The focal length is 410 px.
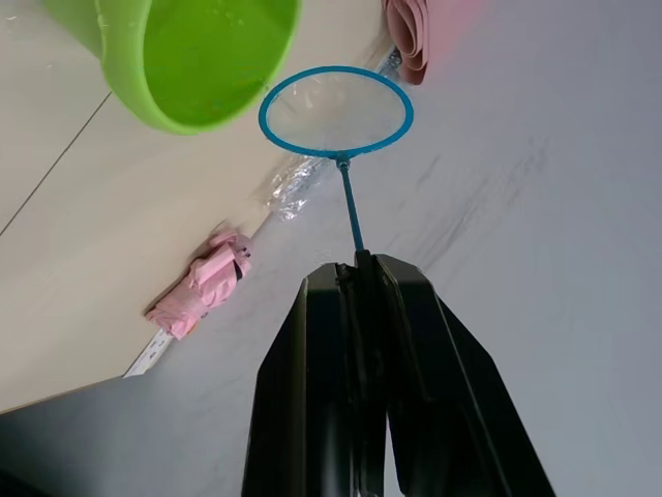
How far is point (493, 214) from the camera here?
0.624m

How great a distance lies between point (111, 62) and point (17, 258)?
21.2 cm

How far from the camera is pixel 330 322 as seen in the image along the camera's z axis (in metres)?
0.067

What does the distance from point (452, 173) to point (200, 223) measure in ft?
1.280

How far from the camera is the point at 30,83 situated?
0.212 metres

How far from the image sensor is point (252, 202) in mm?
588

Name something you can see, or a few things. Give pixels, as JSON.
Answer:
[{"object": "green bucket", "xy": [186, 56]}, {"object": "net", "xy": [337, 112]}]

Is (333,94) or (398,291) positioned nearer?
(398,291)

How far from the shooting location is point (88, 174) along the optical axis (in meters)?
0.287

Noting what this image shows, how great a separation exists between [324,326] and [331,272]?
0.061 feet

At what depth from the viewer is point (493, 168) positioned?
2.077ft

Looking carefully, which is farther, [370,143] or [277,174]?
[277,174]

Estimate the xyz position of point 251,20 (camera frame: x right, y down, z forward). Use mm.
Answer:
(-40, -115, 206)

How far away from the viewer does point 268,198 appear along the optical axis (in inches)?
24.76

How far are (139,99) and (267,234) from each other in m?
0.509

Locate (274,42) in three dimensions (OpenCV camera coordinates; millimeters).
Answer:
(-29, -104, 208)

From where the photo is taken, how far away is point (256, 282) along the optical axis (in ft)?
2.188

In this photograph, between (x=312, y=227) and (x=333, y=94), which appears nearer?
(x=333, y=94)
